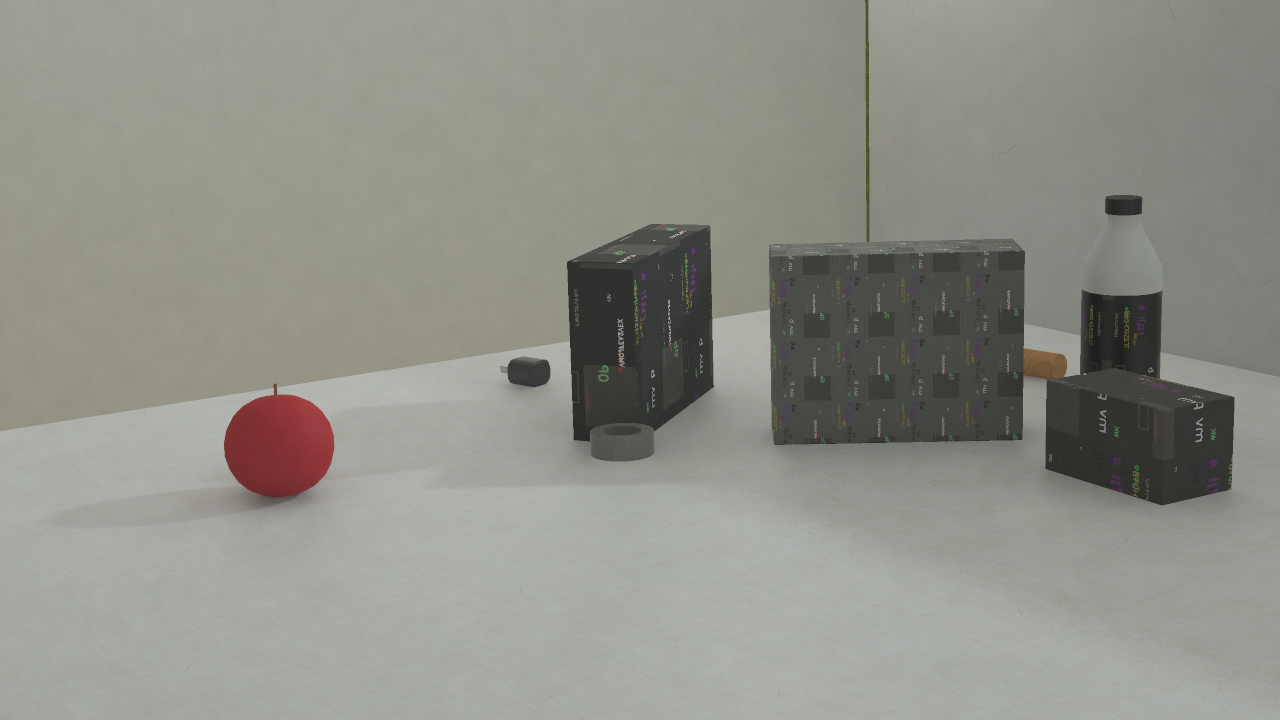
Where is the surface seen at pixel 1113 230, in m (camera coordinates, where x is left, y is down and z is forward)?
(-0.391, -0.107, 1.627)

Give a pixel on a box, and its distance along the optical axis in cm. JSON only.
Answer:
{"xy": [640, 327], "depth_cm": 163.5}

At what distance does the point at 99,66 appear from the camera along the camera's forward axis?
3831 mm

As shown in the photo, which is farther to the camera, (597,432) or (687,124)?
(687,124)

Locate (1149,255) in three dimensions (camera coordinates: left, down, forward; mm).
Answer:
(-420, -86, 1623)

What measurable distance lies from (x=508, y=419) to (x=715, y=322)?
458 mm

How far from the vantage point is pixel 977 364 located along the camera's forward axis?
1606 millimetres

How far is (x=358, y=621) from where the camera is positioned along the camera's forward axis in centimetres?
123.6

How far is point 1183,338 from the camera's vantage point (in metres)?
1.904

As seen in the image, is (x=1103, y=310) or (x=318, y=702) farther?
(x=1103, y=310)

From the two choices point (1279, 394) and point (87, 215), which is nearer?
point (1279, 394)

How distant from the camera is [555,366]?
6.392 ft

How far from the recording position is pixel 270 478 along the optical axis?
4.871ft

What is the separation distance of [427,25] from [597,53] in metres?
0.466

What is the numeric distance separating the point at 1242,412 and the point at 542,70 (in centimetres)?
297.1

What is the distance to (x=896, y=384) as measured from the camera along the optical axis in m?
1.612

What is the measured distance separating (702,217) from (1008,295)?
3262mm

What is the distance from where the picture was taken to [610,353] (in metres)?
1.633
